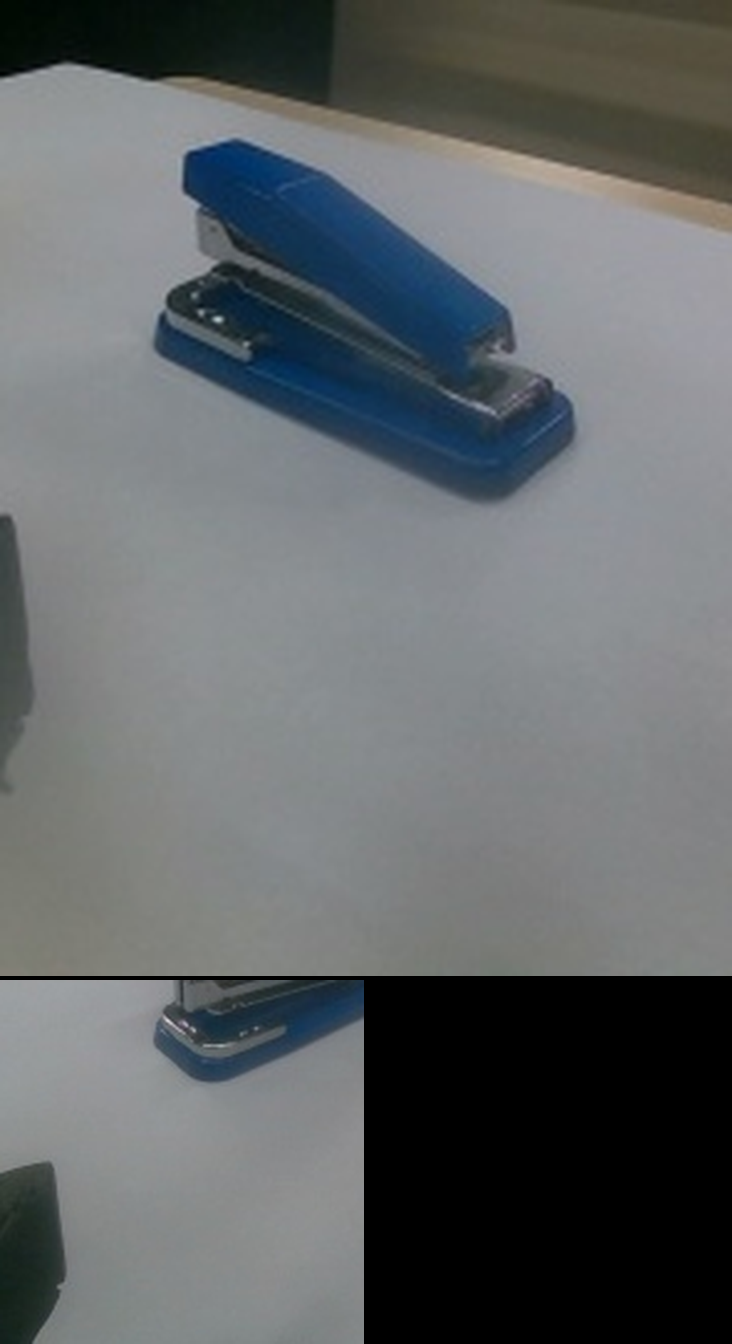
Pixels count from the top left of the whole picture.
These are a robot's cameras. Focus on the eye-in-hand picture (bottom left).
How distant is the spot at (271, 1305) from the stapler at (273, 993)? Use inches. 6.4
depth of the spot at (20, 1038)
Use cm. 29.3
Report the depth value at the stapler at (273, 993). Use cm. 26.4
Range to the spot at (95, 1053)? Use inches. 11.0
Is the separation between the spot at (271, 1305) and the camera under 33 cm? yes
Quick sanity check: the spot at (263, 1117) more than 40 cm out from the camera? no
